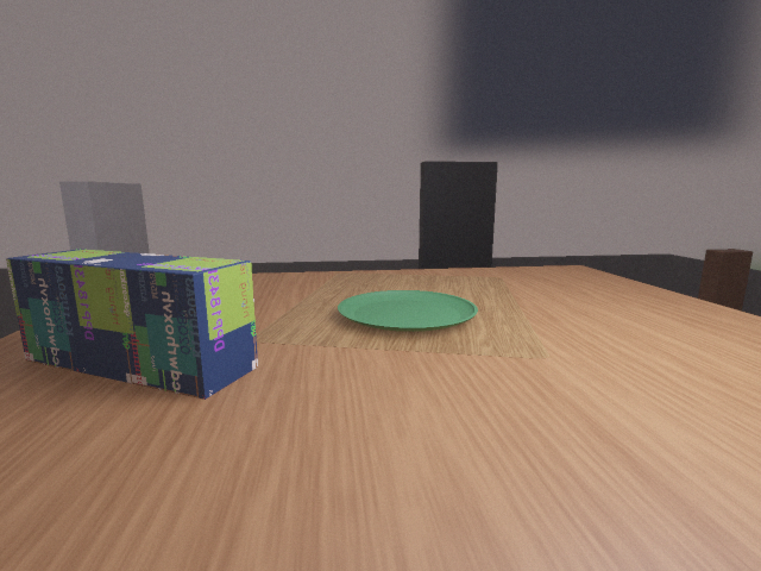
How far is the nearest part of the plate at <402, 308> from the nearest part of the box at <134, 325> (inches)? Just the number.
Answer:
5.8
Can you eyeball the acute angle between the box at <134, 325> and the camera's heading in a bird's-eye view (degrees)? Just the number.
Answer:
69
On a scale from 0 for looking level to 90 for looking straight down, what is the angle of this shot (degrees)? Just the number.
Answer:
13
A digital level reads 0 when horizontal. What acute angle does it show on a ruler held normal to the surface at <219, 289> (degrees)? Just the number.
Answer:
0
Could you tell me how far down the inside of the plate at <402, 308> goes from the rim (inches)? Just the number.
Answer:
0.5
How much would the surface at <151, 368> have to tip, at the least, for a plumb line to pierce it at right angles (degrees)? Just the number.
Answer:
90
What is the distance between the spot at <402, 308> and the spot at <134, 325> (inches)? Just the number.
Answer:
14.5
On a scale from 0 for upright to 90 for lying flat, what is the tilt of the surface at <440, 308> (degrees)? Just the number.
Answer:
88
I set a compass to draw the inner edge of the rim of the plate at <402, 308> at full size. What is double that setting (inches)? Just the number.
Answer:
7.7
